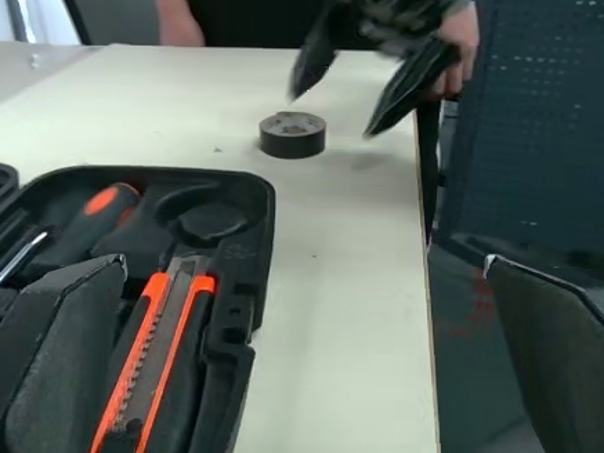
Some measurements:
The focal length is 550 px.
Figure out whether pixel (x=514, y=25) or pixel (x=329, y=368) is nearer the camera.
Pixel (x=329, y=368)
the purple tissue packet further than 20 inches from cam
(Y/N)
No purple tissue packet in view
